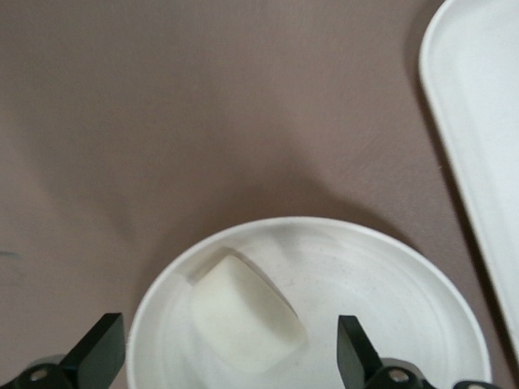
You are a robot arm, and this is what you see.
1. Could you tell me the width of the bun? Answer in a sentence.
I'd put it at 7.2 cm.
